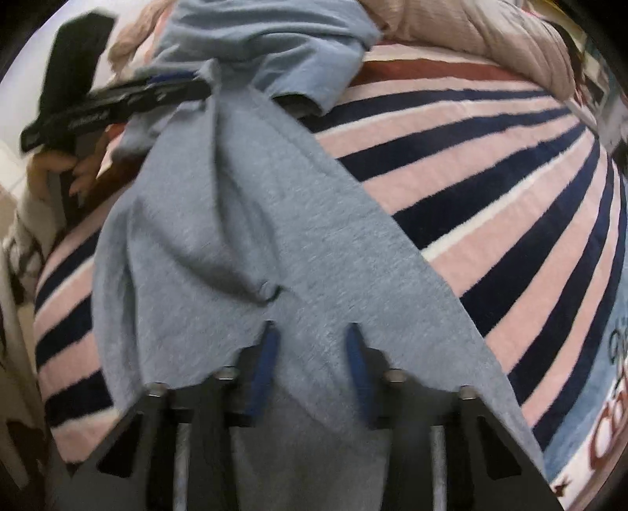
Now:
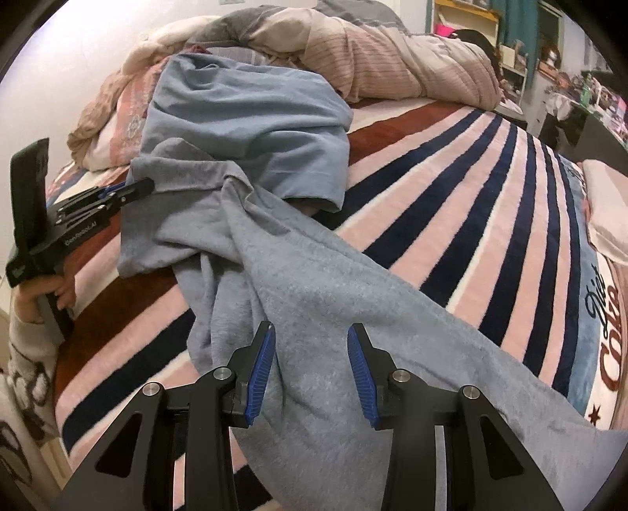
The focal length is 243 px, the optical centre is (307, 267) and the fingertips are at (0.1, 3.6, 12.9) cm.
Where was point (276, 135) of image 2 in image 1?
[272, 37]
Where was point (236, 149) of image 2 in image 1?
[232, 51]
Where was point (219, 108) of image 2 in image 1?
[225, 17]
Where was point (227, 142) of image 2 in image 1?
[224, 44]
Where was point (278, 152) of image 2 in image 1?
[273, 53]
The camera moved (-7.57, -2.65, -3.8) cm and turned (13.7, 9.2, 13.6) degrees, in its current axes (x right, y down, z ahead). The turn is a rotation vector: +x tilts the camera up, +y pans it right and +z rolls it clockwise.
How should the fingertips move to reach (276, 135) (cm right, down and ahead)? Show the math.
Same point in image 1: (272, 37)
Lens distortion: too large to triangulate
Estimated depth ~ 22.2 cm
Right of the camera ~ -3.2 cm
Down from the camera ~ -13.6 cm
Offset = (right, down, depth) - fingertips = (-3.2, -13.6, 22.2) - (0.1, 3.6, 12.9) = (-3.3, -17.2, 9.3) cm
Between the fingers? no
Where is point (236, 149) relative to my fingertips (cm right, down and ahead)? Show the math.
Same point in image 1: (232, 51)
Lens distortion: too large to triangulate
Estimated depth ~ 23.0 cm
Right of the camera ~ -7.7 cm
Down from the camera ~ -12.6 cm
Offset = (right, down, depth) - fingertips = (-7.7, -12.6, 23.0) - (0.1, 3.6, 12.9) = (-7.8, -16.2, 10.1) cm
Between the fingers? no
